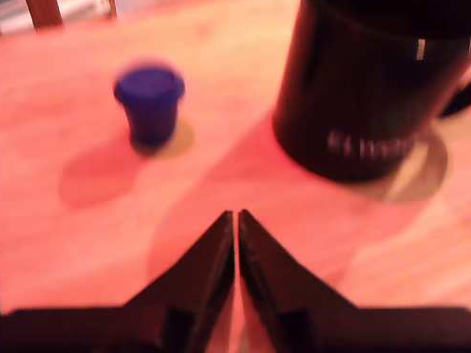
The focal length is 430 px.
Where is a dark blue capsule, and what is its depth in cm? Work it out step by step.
Location: (149, 102)
Opposite edges: (126, 115), (182, 95)
Apparent size = sqrt((182 - 126)**2 + (115 - 95)**2) = 59 px
Physical size ~ 3.1 cm
Depth = focal length * physical size / apparent size = 430 * 3.1 / 59 = 22.6 cm
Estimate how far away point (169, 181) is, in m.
0.230
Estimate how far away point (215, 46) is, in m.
0.304
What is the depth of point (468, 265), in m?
0.209
